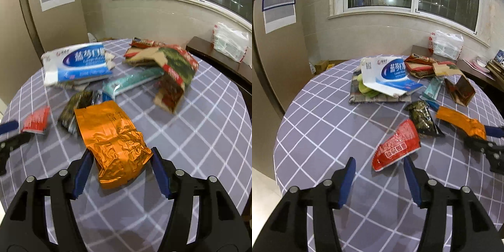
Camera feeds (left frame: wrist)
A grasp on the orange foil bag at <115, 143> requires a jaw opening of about 0.052 m.
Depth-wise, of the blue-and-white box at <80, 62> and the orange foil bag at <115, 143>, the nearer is the orange foil bag.
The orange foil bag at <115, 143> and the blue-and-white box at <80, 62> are 0.165 m apart.
